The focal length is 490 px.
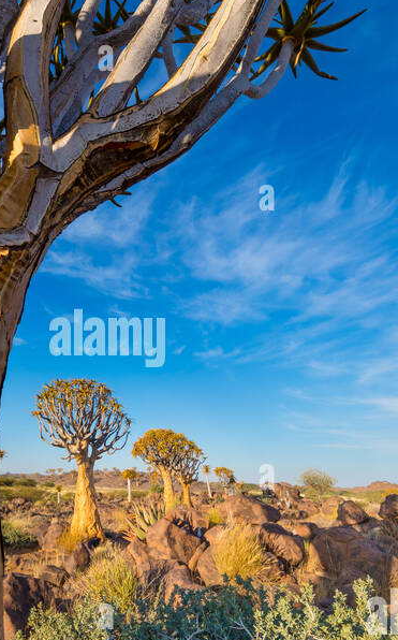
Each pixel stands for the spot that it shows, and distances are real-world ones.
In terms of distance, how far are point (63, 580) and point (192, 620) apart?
5964 millimetres

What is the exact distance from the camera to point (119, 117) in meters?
2.47

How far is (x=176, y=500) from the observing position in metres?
19.4

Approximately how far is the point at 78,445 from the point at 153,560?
658 centimetres

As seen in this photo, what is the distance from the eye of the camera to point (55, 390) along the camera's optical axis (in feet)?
54.1

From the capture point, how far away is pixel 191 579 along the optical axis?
8.37 m

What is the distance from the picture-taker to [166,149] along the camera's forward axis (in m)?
2.75

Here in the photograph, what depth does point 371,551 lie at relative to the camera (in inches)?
433

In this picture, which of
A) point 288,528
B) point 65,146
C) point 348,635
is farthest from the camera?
point 288,528

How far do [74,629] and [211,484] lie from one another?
27724 millimetres

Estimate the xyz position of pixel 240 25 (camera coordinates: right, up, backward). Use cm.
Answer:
(15, 142, -278)

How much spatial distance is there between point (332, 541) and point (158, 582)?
5.36m

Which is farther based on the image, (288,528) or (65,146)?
(288,528)

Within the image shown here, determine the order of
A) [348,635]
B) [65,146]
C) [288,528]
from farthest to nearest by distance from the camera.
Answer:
[288,528], [348,635], [65,146]

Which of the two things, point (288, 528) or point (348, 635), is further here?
point (288, 528)

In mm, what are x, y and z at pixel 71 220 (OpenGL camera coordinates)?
(-722, 509, -2682)

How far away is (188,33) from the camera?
535 cm

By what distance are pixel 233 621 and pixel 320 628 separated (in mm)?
845

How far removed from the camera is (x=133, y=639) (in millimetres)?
3953

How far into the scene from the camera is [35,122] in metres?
2.26

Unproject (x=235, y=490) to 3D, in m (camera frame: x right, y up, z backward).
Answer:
(2.02, -11.15, -31.09)

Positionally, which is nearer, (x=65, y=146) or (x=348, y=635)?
(x=65, y=146)

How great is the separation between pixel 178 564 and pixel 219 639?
581 centimetres
